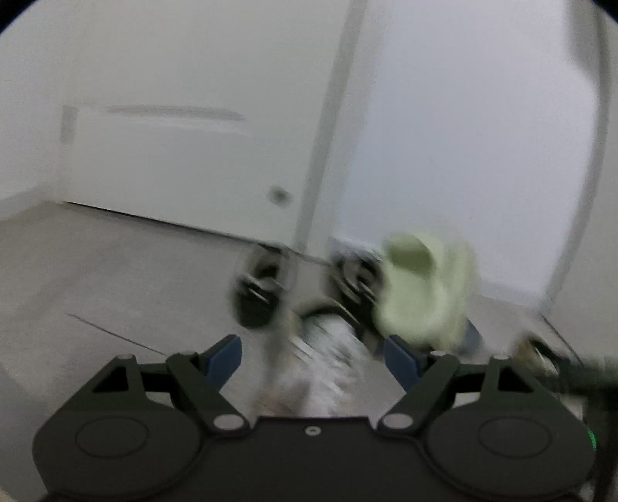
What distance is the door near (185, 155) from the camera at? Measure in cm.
59.4 centimeters
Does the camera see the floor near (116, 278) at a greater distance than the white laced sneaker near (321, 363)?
yes
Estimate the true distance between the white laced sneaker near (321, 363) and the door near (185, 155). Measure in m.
0.568 meters
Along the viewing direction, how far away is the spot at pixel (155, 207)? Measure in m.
0.658 meters
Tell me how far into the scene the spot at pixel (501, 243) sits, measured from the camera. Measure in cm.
64.1 centimeters
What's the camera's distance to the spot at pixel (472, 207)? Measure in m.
0.609 meters
